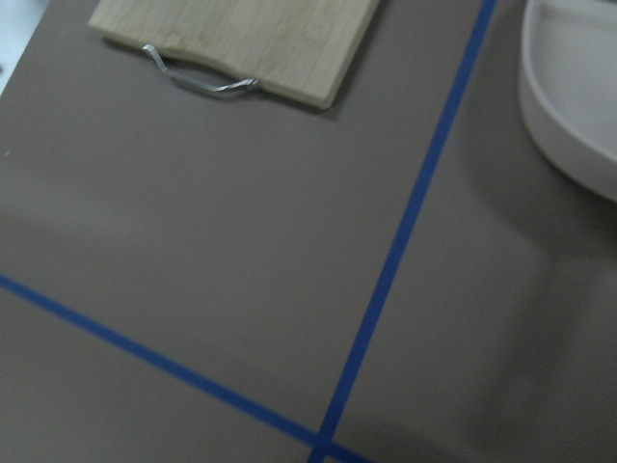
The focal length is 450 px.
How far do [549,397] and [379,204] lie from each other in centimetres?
17.0

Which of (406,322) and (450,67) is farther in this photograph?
(450,67)

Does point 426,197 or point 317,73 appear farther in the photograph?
point 317,73

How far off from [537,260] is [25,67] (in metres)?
0.47

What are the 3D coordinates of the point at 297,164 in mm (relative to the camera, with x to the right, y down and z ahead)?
(-9, -55, 353)

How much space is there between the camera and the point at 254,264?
339 mm

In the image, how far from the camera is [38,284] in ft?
1.20

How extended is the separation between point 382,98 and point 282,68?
3.28 inches

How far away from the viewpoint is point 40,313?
358 mm

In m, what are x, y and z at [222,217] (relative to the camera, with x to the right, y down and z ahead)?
(-0.068, -0.013, 0.353)

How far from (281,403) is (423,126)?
0.23 metres

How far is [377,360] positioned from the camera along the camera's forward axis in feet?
1.01

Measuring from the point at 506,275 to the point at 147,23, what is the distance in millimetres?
366

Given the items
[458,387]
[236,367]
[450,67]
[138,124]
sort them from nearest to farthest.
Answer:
[458,387], [236,367], [450,67], [138,124]

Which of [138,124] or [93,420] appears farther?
[138,124]

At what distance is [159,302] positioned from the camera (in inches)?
13.56

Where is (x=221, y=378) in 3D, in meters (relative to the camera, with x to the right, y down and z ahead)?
(-0.063, 0.105, 0.323)

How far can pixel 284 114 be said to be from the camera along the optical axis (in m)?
0.36

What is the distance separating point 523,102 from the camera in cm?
32.5

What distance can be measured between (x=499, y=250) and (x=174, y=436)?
0.874ft

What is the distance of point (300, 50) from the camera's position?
36.3 cm

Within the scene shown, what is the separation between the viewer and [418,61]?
35.9 centimetres

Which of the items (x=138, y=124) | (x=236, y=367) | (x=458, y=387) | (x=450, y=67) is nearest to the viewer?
(x=458, y=387)
